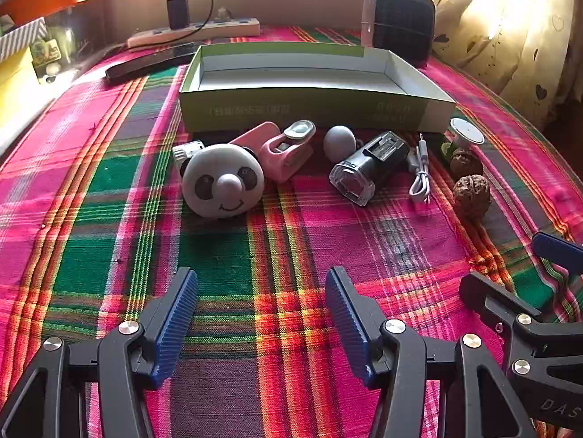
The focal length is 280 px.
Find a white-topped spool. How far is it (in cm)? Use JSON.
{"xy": [463, 132], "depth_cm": 16.7}
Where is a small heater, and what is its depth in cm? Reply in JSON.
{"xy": [400, 19], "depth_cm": 29.7}
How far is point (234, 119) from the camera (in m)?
0.20
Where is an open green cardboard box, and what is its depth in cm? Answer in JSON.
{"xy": [305, 108], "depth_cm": 19.5}
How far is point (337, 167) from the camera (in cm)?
15.2
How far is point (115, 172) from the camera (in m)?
0.18
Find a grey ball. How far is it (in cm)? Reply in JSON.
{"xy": [339, 142], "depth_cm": 16.7}
